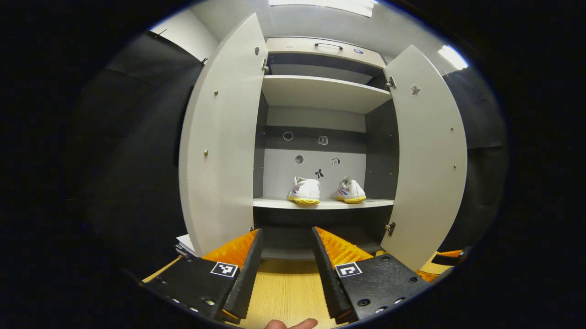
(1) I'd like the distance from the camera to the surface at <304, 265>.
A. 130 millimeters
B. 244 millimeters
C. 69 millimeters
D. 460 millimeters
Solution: D
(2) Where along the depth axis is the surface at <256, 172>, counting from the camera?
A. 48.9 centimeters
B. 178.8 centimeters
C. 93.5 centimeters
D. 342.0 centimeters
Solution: A
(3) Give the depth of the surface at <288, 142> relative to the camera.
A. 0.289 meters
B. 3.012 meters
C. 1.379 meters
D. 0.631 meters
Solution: D
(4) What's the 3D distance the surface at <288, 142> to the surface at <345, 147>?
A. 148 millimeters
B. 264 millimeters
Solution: B
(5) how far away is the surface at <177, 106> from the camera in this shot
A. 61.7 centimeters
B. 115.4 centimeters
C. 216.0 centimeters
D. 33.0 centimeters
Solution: A
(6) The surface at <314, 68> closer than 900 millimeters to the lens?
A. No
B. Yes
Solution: B
